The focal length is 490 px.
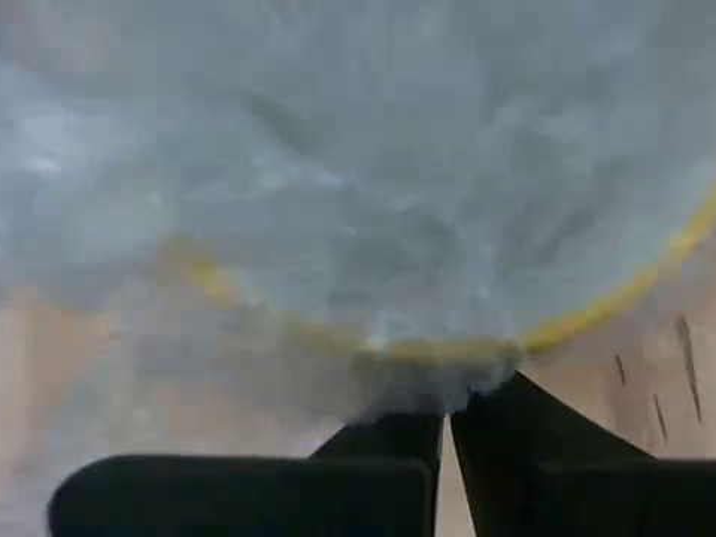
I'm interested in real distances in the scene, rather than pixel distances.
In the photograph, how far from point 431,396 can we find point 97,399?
0.445 ft

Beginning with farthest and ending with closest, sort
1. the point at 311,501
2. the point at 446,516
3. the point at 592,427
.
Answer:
the point at 446,516
the point at 592,427
the point at 311,501

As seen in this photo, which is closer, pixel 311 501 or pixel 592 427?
pixel 311 501

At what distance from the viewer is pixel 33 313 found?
17.1 centimetres

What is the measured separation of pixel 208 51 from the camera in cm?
17.1

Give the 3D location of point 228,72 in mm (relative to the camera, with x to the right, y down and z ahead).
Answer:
(-44, -67, 170)

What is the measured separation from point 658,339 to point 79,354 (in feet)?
0.632

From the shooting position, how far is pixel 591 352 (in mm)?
154

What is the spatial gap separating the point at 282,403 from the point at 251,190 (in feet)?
0.235

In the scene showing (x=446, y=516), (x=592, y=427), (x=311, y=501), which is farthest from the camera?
(x=446, y=516)

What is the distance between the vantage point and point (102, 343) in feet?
0.552

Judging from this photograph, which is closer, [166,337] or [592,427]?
[592,427]

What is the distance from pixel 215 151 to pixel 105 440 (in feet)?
0.338

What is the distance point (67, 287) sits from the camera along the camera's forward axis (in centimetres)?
17.1

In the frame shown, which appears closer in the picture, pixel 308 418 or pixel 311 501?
pixel 311 501

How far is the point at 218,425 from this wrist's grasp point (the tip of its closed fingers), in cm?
9.1

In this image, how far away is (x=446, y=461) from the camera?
15.6 cm

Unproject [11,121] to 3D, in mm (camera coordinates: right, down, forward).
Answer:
(-120, -51, 178)

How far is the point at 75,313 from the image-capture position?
17.0 cm

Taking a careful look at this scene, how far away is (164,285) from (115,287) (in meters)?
0.017

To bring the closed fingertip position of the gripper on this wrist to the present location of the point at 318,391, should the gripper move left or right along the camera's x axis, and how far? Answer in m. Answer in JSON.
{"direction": "left", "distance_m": 0.032}

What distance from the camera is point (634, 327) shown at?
0.153 metres

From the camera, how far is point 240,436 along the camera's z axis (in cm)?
16.2

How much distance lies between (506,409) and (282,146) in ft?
0.408

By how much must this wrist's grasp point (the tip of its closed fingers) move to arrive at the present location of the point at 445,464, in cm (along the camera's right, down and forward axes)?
(1.0, 4.5, 4.9)

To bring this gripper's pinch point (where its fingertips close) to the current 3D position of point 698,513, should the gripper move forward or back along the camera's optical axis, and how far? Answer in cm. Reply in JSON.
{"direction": "back", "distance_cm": 7.5}

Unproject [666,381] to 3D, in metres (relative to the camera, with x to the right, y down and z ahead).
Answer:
(0.101, 0.037, 0.151)
